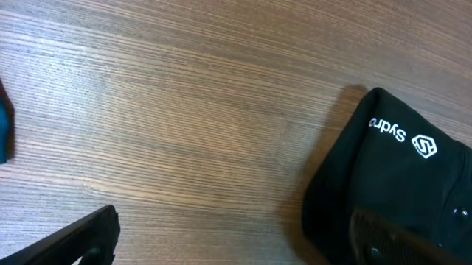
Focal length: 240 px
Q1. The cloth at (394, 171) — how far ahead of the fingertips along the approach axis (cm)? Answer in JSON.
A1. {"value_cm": 12}

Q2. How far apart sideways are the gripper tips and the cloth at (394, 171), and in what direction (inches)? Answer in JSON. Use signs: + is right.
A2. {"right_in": 6}

